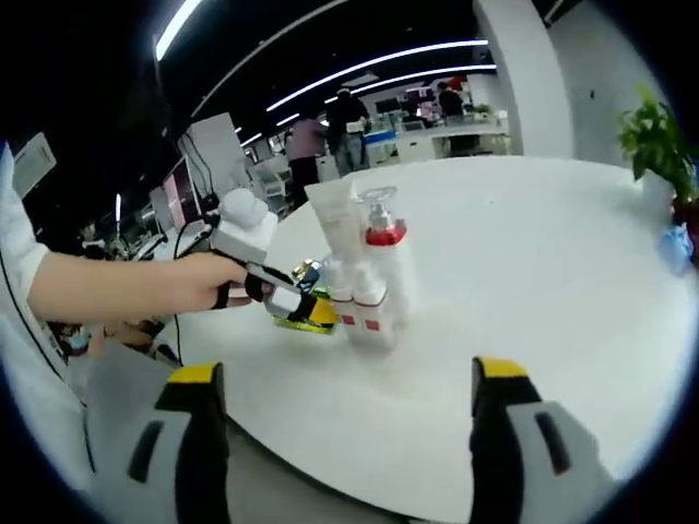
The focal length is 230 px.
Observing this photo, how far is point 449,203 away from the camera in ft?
1.73

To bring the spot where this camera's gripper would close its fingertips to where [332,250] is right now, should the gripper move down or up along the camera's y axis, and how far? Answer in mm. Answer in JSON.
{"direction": "up", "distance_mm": 68}

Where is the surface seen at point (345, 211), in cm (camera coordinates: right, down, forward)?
(-0.2, -5.1, 23.1)

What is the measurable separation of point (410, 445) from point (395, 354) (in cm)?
11.1

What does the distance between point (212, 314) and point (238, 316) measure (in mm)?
95

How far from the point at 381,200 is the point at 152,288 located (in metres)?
0.24

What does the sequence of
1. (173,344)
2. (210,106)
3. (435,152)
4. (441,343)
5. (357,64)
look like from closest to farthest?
1. (441,343)
2. (173,344)
3. (435,152)
4. (210,106)
5. (357,64)

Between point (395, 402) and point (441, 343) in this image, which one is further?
point (441, 343)

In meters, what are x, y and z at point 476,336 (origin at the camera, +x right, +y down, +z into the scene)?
(0.148, 0.087, 0.222)

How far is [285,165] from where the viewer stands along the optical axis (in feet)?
10.92

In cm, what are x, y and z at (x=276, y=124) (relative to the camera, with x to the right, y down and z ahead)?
(-159.3, -307.3, 434.4)

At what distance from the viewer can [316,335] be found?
1.013ft

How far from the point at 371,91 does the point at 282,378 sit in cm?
579.6

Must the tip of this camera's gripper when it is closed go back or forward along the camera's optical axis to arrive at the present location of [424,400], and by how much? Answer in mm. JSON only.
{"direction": "forward", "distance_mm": 58}

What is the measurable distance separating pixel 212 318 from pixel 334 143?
7.688ft

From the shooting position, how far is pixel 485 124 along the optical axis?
2.30 meters

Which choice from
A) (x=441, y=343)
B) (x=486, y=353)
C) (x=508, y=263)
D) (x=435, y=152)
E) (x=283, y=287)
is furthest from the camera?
(x=435, y=152)

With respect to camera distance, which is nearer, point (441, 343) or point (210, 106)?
point (441, 343)

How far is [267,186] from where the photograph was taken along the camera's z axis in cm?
341.1

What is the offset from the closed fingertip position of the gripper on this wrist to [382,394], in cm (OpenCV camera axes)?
(2.5, 8.3, 7.9)

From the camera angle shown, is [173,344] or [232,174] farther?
[232,174]

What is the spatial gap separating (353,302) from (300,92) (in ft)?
17.23

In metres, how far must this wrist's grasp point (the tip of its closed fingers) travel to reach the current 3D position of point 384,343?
0.12

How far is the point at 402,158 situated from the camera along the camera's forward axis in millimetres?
2216

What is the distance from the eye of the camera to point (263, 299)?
0.848 ft

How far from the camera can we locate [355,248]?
9.83 inches

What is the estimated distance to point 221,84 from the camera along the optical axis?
98.27 inches
